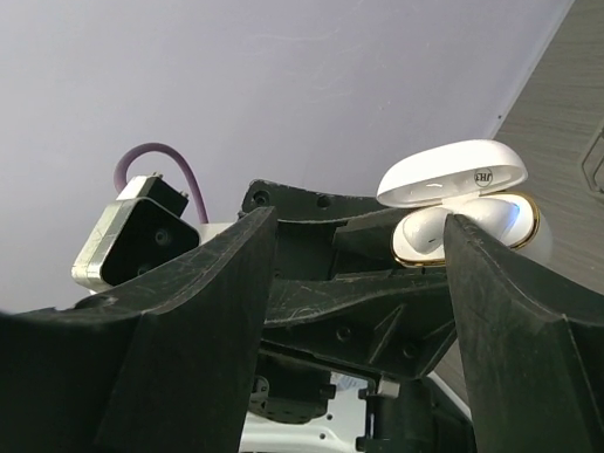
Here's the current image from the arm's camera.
what's the side-to-side gap from the fingers to the lid near 480,166
[cm]
3.7 centimeters right.
fingers to the charging case near 457,172 how far
[cm]
3.6 centimeters.
What forward distance along the tool axis separates the fingertips from the lid near 480,166 in cm?
0.8 centimeters.
